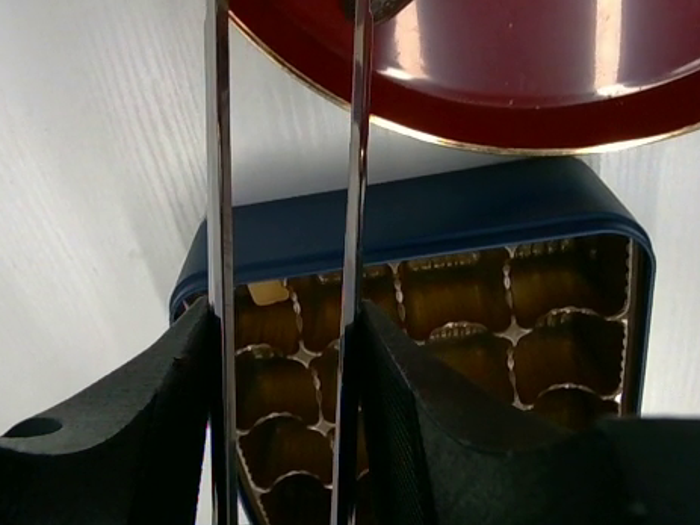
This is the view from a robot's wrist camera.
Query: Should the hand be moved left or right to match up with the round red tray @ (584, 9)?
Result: Right
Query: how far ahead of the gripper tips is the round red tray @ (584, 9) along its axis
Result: 12.0 cm
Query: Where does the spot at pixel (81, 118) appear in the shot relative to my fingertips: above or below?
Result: Above
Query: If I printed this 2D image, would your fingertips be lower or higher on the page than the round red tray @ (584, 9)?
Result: Lower
